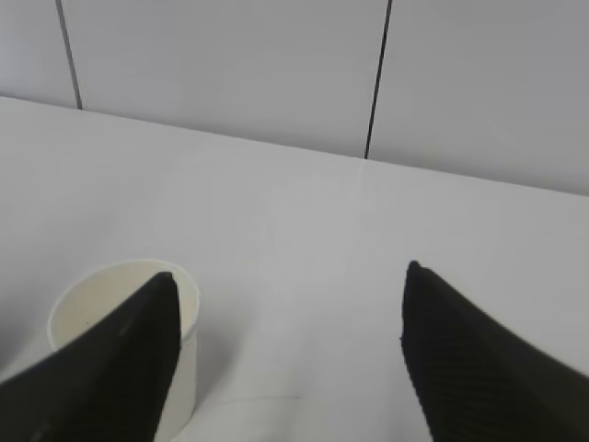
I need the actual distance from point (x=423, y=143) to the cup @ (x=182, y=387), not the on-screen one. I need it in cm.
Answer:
40 cm
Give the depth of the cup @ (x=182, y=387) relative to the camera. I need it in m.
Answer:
0.24 m
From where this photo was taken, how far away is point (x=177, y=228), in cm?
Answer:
42 cm
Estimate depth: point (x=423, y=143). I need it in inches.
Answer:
21 in
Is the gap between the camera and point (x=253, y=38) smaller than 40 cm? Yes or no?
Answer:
no
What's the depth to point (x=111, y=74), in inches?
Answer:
23 in
